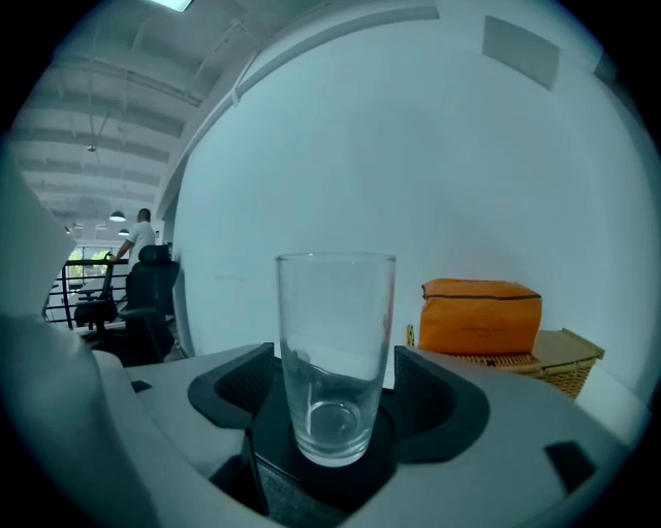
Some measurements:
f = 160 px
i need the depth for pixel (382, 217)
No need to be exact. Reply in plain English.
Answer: The depth is 27 cm.
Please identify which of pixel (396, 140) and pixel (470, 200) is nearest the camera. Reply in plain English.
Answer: Pixel (470, 200) is in front.
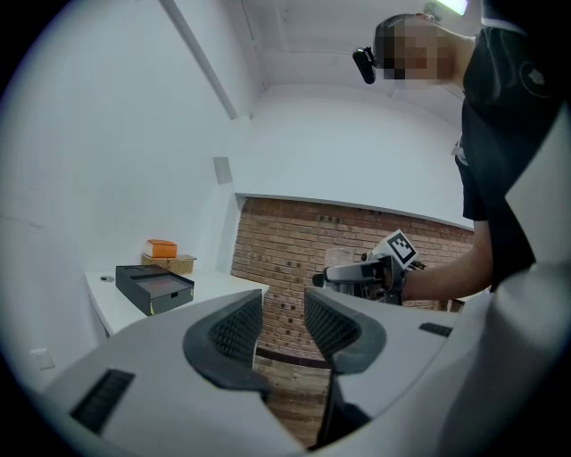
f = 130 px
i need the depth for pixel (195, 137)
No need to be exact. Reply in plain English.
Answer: The depth is 72 cm.
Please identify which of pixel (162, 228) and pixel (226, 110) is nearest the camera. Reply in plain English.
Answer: Pixel (162, 228) is in front.
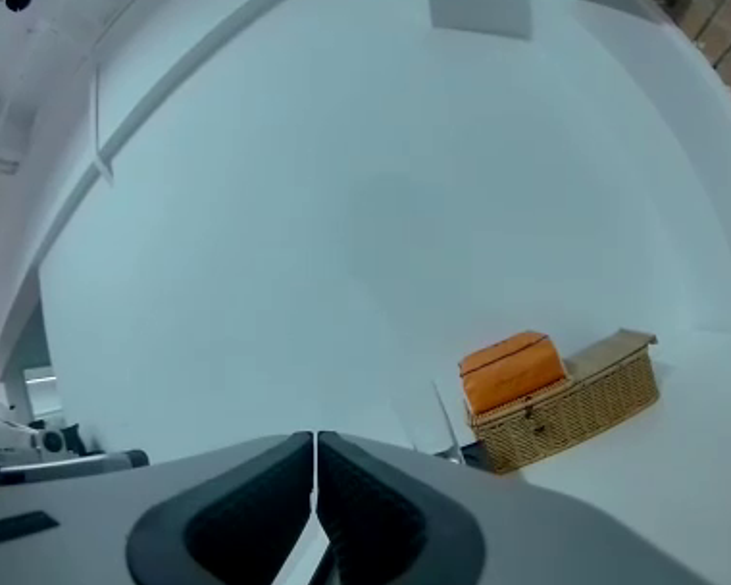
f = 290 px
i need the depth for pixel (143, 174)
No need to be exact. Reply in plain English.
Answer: The depth is 81 cm.
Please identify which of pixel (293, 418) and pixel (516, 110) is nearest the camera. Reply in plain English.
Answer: Pixel (516, 110) is in front.
